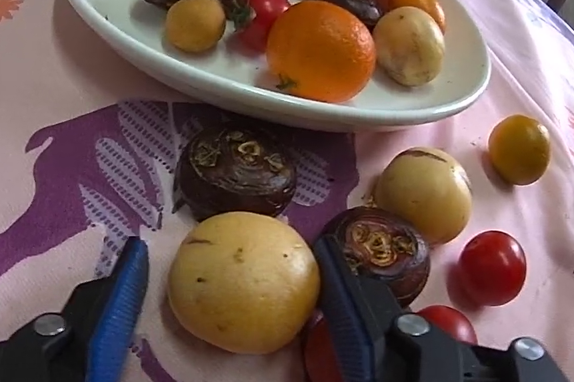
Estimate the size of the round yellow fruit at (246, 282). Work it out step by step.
True size ≈ 4.1 cm
Endpoints: (176, 254), (313, 310)
Size in the image = sqrt((313 - 176)^2 + (310 - 254)^2) = 148 px
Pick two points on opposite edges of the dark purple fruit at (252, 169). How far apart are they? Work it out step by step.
True size ≈ 4.2 cm
Endpoints: (176, 175), (295, 167)
Size in the image = sqrt((295 - 176)^2 + (175 - 167)^2) = 119 px
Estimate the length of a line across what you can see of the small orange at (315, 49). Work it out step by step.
True size ≈ 4.5 cm
Endpoints: (267, 40), (374, 62)
Size in the image = sqrt((374 - 267)^2 + (62 - 40)^2) = 109 px
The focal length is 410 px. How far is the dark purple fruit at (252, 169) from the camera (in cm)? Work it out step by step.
Distance = focal length * true size / size in the image = 410 * 4.2 / 119 = 14.5 cm
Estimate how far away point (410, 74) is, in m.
0.192
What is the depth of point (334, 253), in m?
0.107
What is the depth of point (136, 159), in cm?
15.7
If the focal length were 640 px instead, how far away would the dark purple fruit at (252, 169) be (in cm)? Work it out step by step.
Distance = focal length * true size / size in the image = 640 * 4.2 / 119 = 22.6 cm
